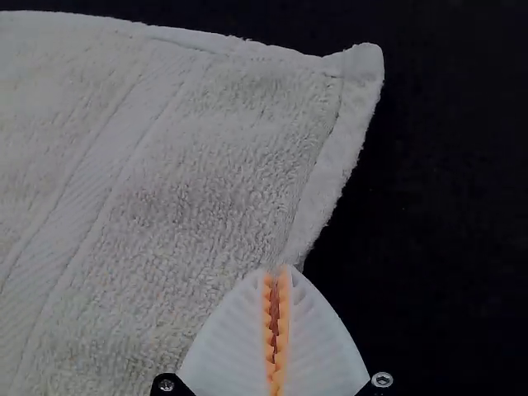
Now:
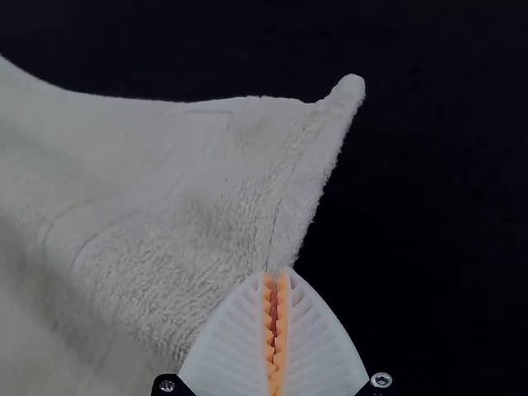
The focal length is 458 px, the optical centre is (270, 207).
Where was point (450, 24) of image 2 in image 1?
out of view
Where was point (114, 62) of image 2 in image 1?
out of view
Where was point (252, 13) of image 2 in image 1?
out of view
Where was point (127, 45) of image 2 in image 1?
out of view
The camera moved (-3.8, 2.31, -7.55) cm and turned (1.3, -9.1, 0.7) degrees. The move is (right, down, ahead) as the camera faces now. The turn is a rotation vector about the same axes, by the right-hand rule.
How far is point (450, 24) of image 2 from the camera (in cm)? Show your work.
Same point in image 1: out of view, so can't triangulate
Depth ~ 25.0 cm
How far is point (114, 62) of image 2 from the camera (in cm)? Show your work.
Same point in image 1: out of view, so can't triangulate
Depth ~ 30.6 cm
